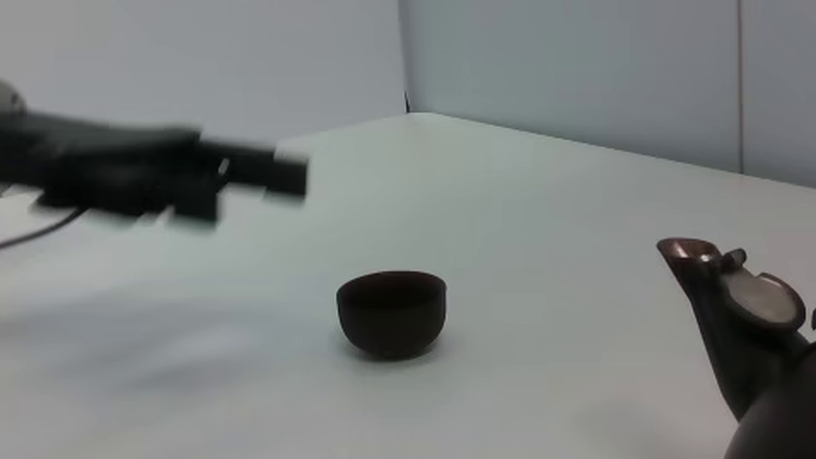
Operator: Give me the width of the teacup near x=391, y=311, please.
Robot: about 0.048m
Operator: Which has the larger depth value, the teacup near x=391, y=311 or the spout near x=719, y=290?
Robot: the teacup
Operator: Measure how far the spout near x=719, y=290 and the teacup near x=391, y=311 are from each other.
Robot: about 0.186m
